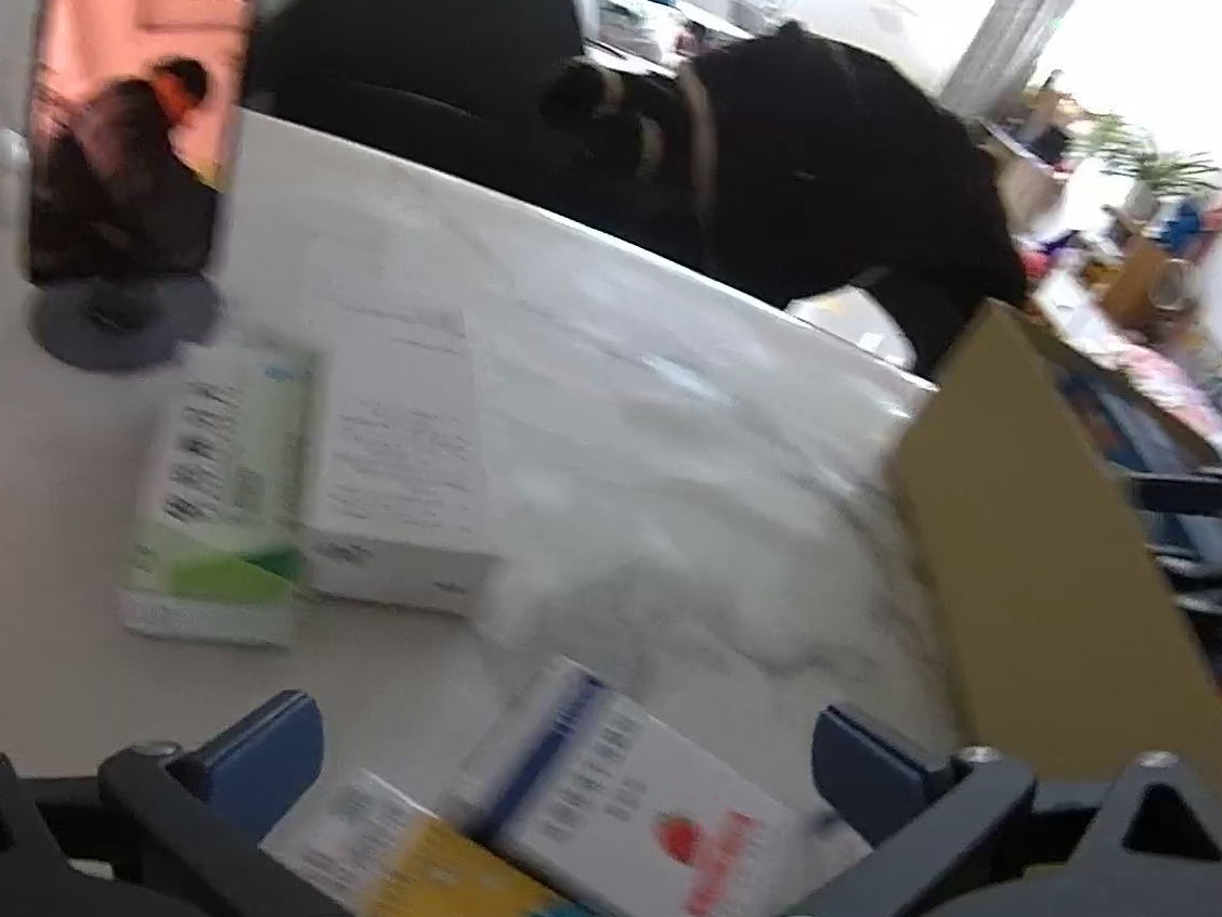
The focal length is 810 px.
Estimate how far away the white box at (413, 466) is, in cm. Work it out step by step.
Physical span ≈ 5.7 cm
Endpoints: (311, 464), (482, 468)
Span in pixels = √((482 − 311)² + (468 − 464)²) = 171 px
Depth = focal length × physical span ÷ span in pixels = 810 × 5.7 ÷ 171 = 27.0 cm
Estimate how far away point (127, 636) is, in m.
0.213
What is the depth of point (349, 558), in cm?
23.7
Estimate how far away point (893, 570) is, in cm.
37.6
